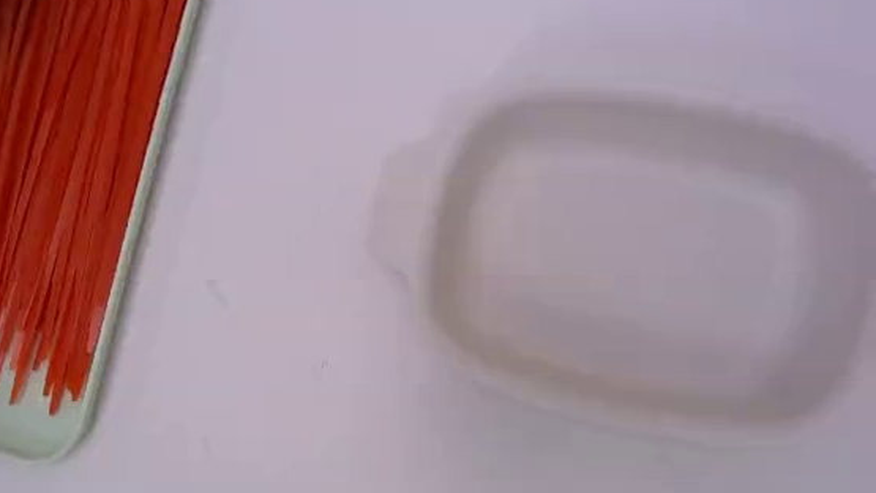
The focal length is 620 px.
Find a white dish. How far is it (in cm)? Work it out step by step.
Pixel: (646, 263)
Endpoints: (591, 418), (655, 99)
Size in pixels = sqrt((655 - 591)^2 + (418 - 99)^2) = 325 px
Actual size: about 14.5 cm
Distance = focal length * actual size / size in pixels = 620 * 14.5 / 325 = 27.7 cm
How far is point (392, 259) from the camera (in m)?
0.282
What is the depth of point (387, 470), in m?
0.319
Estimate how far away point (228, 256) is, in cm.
34.1
